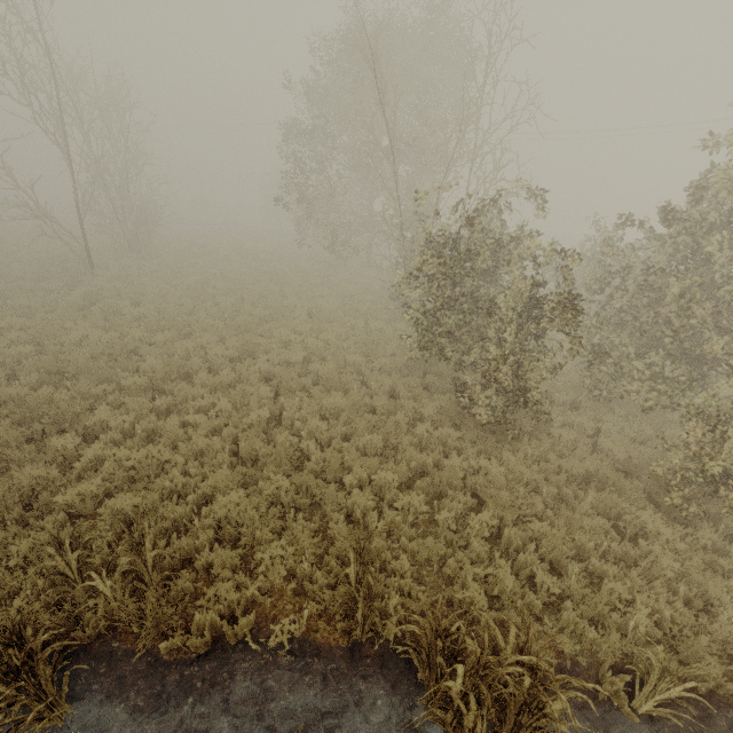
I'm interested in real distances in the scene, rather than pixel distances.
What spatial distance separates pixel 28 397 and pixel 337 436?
7.10m

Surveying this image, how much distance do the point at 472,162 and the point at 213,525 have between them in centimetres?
1440

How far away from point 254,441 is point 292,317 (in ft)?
26.4

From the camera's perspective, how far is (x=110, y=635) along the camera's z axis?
15.0 feet

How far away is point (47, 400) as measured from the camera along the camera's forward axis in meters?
8.49

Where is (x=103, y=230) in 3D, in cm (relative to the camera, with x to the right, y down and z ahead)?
(-1630, -842, 2273)

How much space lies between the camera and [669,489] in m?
6.90

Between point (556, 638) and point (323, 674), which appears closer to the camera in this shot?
point (323, 674)

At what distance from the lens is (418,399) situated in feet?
32.4

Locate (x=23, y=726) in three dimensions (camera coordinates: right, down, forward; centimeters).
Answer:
(-265, 279, 284)

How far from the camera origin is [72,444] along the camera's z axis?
22.7 feet

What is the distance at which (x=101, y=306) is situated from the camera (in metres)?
14.2

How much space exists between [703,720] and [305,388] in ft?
29.2

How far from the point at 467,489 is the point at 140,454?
6.08 meters

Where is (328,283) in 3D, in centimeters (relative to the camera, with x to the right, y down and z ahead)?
(-216, -467, 2061)

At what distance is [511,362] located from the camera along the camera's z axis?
767cm

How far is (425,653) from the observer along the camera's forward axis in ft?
12.7

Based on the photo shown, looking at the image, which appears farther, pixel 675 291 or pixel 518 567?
pixel 675 291

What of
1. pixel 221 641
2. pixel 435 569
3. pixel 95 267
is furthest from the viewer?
pixel 95 267

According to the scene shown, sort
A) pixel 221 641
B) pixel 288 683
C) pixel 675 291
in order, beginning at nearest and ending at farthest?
pixel 288 683
pixel 221 641
pixel 675 291

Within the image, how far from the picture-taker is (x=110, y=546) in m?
5.64
